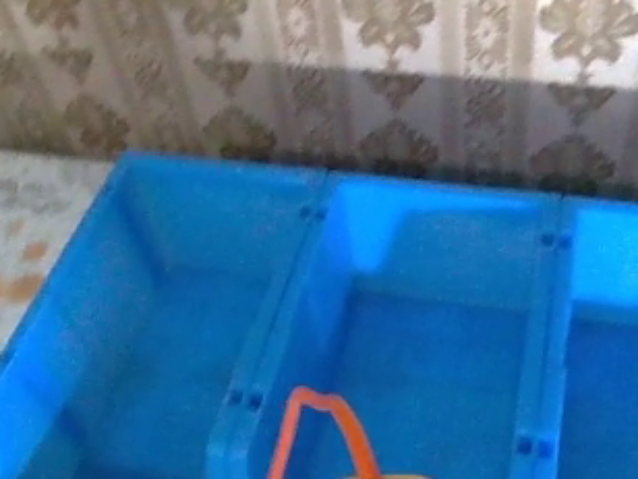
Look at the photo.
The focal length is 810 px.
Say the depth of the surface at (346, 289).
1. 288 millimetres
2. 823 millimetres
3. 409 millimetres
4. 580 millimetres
4
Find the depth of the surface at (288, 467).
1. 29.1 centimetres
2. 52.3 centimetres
2
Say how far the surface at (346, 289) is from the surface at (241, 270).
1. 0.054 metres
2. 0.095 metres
2
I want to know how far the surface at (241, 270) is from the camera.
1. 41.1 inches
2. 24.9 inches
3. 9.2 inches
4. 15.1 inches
2
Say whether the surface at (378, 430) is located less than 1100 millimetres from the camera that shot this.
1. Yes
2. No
1
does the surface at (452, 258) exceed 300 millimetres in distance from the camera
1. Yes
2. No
1
